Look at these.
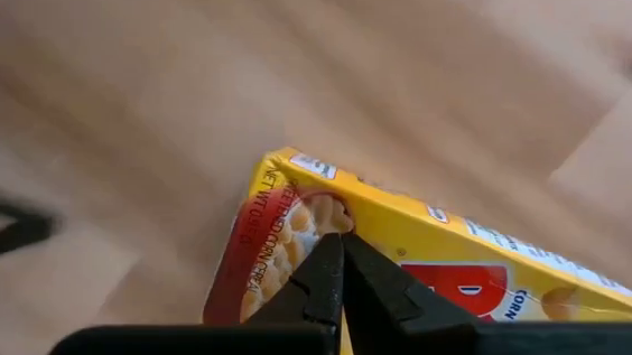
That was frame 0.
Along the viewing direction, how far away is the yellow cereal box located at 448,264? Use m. 0.120 meters
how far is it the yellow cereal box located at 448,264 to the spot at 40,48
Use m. 0.182 meters
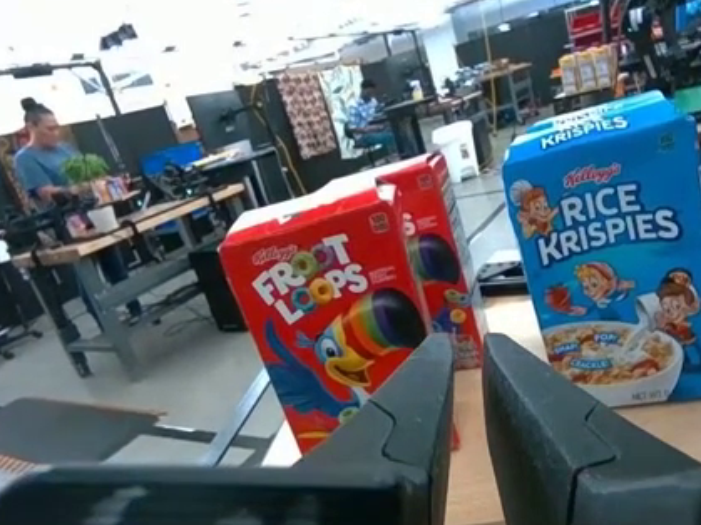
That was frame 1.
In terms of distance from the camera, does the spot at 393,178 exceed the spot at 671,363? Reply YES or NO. YES
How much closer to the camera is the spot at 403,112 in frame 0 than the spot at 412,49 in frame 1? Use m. 4.566 meters
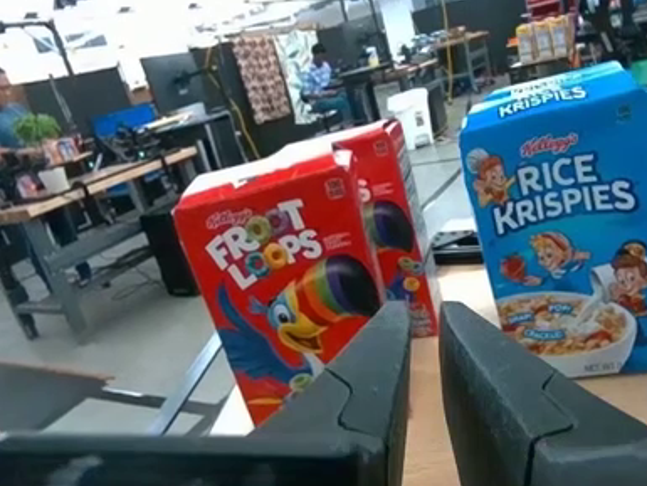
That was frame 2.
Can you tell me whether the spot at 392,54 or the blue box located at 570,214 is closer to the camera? The blue box located at 570,214
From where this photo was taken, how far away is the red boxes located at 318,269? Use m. 0.223 meters
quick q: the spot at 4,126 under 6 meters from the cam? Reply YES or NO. YES
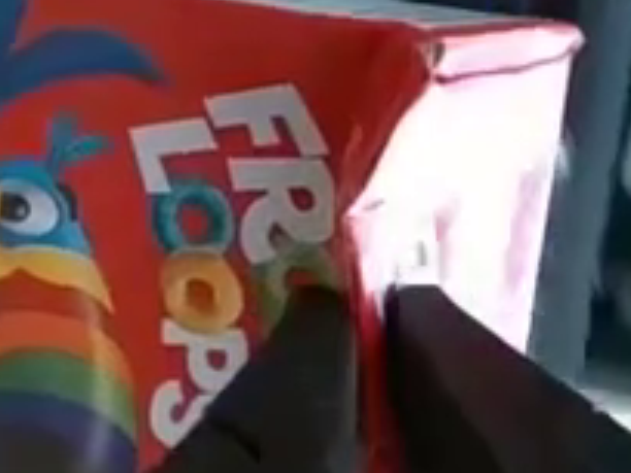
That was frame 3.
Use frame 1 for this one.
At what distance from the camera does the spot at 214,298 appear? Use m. 3.444 meters
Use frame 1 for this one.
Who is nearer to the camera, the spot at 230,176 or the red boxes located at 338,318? The red boxes located at 338,318
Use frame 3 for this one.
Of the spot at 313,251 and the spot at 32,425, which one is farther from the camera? The spot at 32,425
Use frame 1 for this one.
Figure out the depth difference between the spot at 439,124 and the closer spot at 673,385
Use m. 4.566 meters
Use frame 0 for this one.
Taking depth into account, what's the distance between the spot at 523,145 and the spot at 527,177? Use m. 0.012 meters
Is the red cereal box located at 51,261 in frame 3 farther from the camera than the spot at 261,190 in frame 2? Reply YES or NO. NO
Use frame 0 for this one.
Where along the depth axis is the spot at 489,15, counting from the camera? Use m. 0.133 meters
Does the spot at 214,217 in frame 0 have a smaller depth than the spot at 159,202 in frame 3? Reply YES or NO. NO
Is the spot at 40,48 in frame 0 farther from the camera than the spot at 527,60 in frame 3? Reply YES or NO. YES
